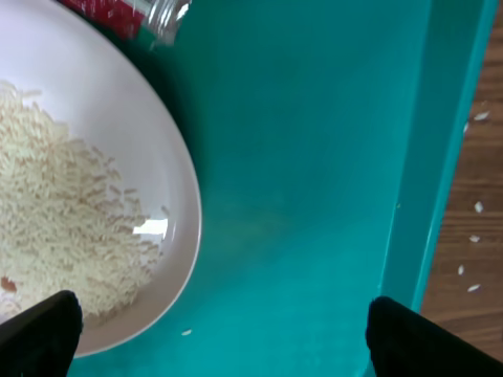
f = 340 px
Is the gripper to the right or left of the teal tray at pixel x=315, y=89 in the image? Left
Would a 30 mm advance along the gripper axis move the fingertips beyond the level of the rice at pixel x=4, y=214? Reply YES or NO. NO
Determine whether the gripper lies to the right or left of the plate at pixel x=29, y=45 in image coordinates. Right
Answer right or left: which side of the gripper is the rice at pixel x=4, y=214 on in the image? Left
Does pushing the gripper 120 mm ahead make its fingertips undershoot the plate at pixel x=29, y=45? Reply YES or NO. NO
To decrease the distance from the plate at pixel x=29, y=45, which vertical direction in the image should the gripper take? Up
